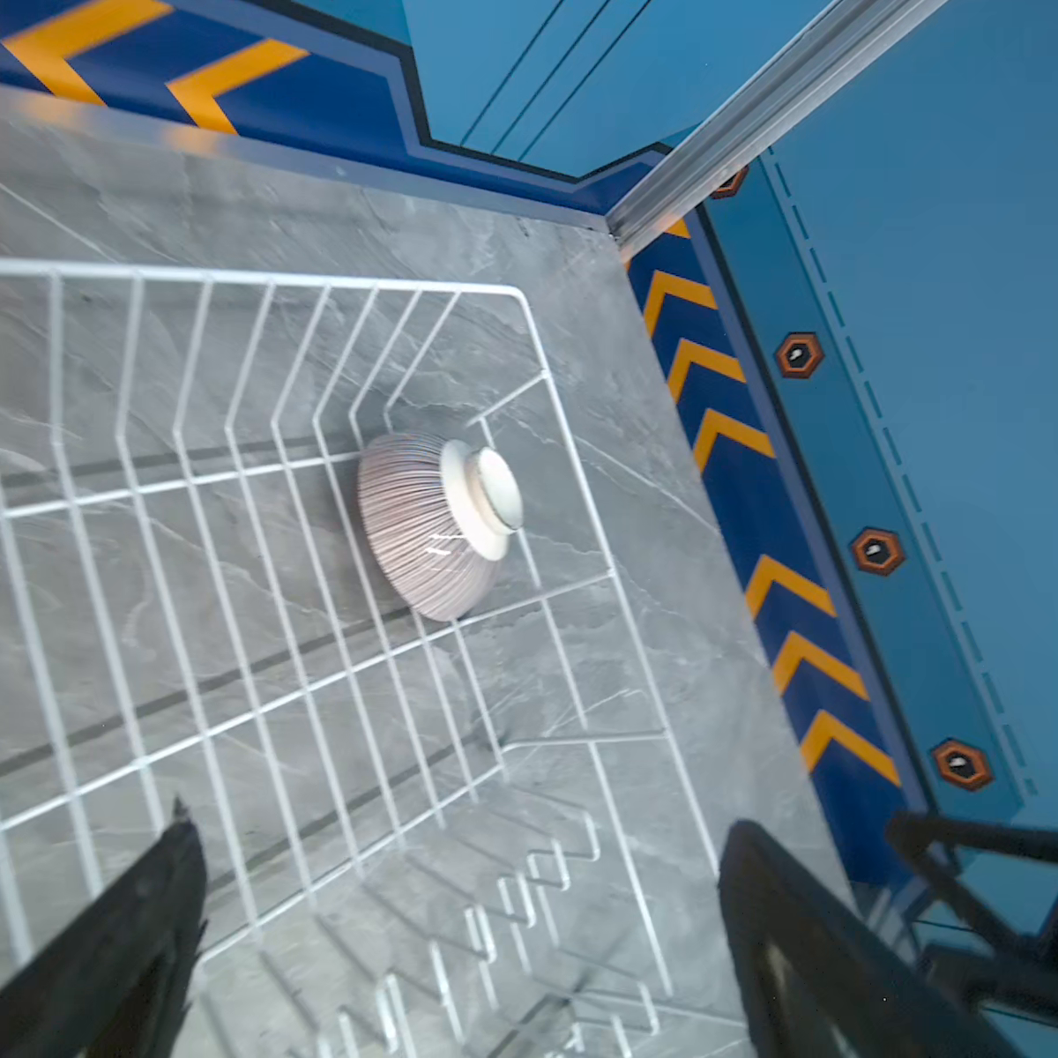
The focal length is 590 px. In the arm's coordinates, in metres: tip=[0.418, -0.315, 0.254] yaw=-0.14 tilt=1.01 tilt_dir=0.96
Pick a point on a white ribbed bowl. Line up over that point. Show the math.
White ribbed bowl: pixel (438, 494)
Where the gripper would land: (157, 814)
Error right in the image ~ 0.095 m
Error up in the image ~ 0.143 m
Image right, in the arm's axes = (cos(yaw), sin(yaw)) = (cos(-0.14), sin(-0.14)) = (0.990, -0.140)
Image up, in the arm's axes = (-sin(yaw), cos(yaw)) = (0.140, 0.990)
Move = error right * image right + error up * image up = 0.095 * (0.990, -0.140) + 0.143 * (0.140, 0.990) = (0.114, 0.128) m
New position = tip + move = (0.418, -0.315) + (0.114, 0.128) = (0.532, -0.187) m
Length of the move = sqrt(0.114**2 + 0.128**2) = 0.171 m
Already lined up (within 0.02 m)? 0.171 >= 0.02, so no
